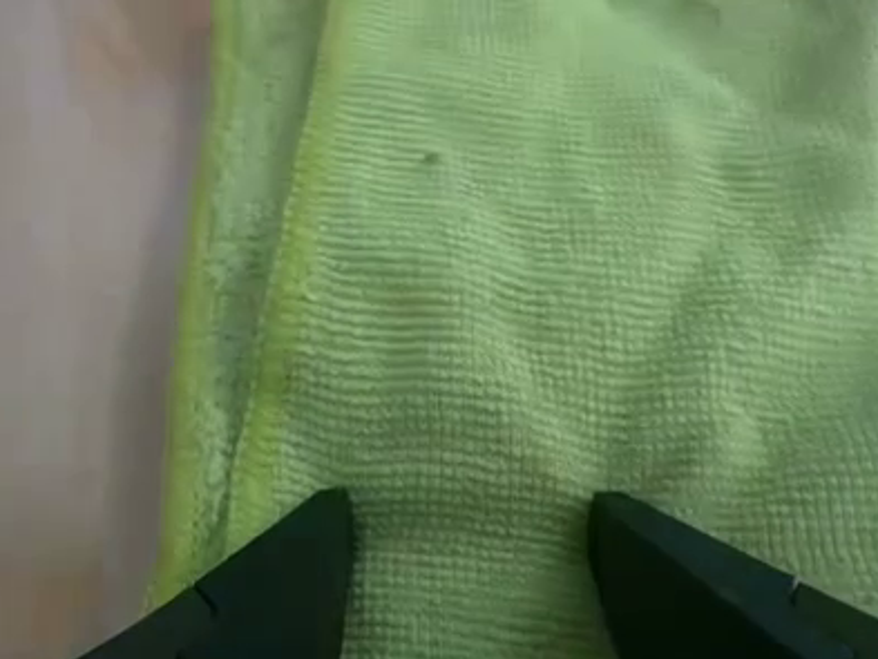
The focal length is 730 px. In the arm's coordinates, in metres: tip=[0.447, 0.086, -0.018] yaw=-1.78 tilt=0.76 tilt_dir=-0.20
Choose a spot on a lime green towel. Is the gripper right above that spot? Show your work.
Lime green towel: pixel (640, 246)
Going straight down, the gripper lands at: (492, 525)
Gap right in the picture ≈ 0.024 m
Gap up in the picture ≈ 0.042 m
Picture right, in the arm's axes = (cos(yaw), sin(yaw)) = (cos(-1.78), sin(-1.78)) = (-0.208, -0.978)
Picture up, in the arm's axes = (-sin(yaw), cos(yaw)) = (0.978, -0.208)
Move = gap right × picture right + gap up × picture up = 0.024 × (-0.208, -0.978) + 0.042 × (0.978, -0.208) = (0.036, -0.032) m
New position = tip + move = (0.447, 0.086) + (0.036, -0.032) = (0.483, 0.054) m
Length of the move = √(0.036² + (-0.032)²) = 0.048 m
Lined up (within 0.02 m)? 0.048 ≥ 0.02, so no
